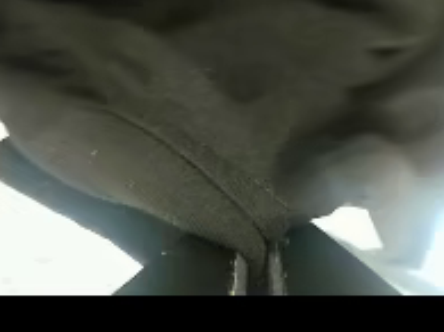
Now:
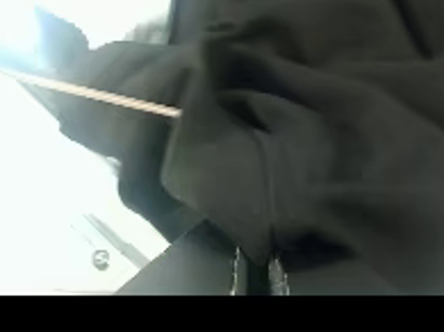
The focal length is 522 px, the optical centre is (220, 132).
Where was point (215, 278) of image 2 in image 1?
on the gripper
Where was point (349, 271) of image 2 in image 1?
on the gripper
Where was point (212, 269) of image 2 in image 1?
on the gripper
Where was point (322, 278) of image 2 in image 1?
on the gripper
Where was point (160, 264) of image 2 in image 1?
on the gripper
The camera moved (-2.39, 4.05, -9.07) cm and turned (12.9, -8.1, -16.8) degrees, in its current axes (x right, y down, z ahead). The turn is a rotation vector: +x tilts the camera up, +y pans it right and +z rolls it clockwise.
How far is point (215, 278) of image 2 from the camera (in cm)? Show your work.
Same point in image 1: it moves with the camera, so can't triangulate
Estimated depth ≈ 11.2 cm
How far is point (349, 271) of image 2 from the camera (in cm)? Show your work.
Same point in image 1: it moves with the camera, so can't triangulate
Estimated depth ≈ 11.5 cm
